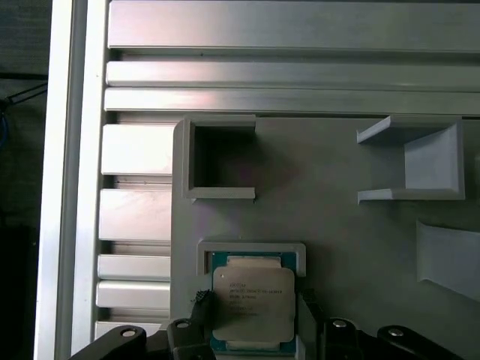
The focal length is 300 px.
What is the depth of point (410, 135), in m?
0.149
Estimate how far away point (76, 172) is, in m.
0.184
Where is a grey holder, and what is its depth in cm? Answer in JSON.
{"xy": [427, 170], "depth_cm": 15.0}
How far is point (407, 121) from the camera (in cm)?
13.4
